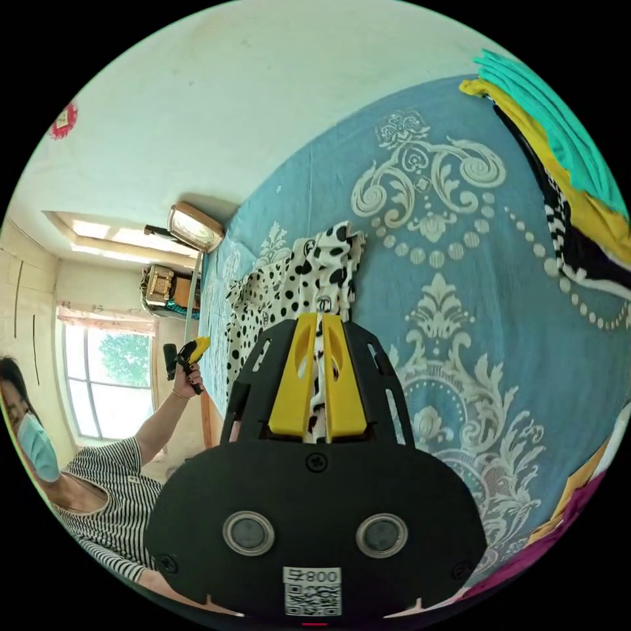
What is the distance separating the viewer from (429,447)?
21.6 centimetres

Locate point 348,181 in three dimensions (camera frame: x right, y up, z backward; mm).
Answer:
(84, 361, -397)

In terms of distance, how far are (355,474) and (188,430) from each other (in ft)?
18.71

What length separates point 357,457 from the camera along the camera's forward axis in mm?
46

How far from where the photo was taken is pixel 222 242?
50.71 inches

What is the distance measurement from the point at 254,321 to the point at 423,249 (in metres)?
0.60

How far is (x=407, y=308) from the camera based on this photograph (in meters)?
0.28

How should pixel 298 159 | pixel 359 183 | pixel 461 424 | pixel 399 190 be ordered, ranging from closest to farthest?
pixel 461 424 → pixel 399 190 → pixel 359 183 → pixel 298 159

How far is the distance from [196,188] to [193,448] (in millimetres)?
5800

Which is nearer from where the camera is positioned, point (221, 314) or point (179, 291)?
point (221, 314)

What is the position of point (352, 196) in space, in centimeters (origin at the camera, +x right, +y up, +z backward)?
(8.8, 30.0, -38.5)

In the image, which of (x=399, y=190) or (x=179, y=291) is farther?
(x=179, y=291)

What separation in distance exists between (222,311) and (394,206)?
41.75 inches

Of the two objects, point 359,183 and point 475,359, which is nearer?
point 475,359

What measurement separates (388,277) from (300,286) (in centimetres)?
23.1

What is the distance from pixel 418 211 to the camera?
271 mm

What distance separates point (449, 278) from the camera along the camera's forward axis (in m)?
0.23

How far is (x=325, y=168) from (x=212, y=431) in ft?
18.87

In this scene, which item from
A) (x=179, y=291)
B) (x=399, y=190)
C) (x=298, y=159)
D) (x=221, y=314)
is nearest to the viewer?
(x=399, y=190)

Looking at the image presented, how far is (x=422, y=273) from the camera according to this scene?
0.27 meters

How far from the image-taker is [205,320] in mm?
1425

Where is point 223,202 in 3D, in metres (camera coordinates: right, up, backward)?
(-0.651, 0.825, -1.033)

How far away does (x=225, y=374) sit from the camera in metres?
0.91
